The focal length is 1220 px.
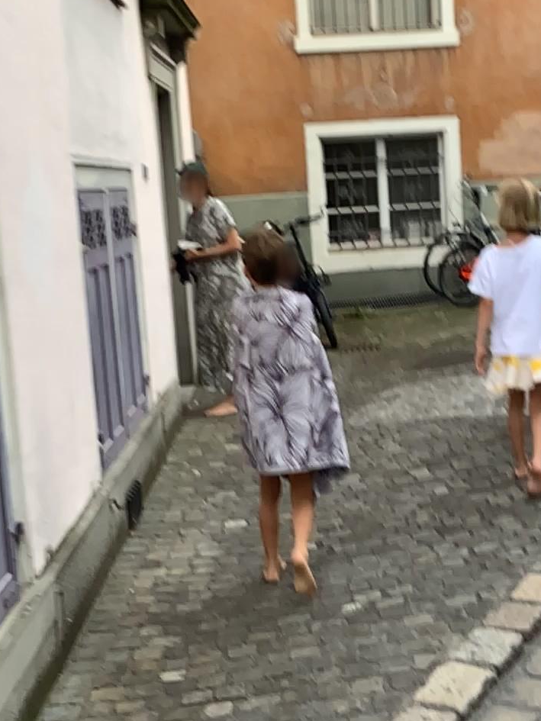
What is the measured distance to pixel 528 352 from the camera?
193 inches

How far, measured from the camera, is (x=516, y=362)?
4902 millimetres

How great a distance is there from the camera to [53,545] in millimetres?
3957

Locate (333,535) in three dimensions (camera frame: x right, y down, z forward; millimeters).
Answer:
(248, 679, 4768)

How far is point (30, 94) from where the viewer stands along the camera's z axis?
4.00 m

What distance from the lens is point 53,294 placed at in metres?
4.21

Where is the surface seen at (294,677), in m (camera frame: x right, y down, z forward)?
(0.07, 0.89, 3.44)

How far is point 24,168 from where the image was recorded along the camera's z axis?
3860 millimetres

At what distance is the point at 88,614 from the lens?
4.21 meters

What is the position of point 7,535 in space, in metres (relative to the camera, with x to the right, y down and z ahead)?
(-0.73, 0.48, 3.47)

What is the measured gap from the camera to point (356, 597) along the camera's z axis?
4.00 metres

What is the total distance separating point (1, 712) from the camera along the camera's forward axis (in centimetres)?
311
